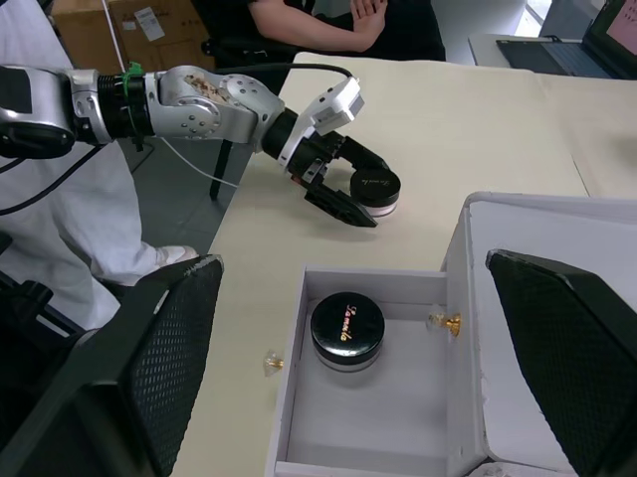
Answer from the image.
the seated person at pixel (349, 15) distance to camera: 1.149 metres.
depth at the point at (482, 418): 0.169 metres.
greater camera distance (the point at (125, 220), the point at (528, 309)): The point at (125, 220).
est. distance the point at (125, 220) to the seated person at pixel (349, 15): 0.872 metres.
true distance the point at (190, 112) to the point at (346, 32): 0.823 metres.
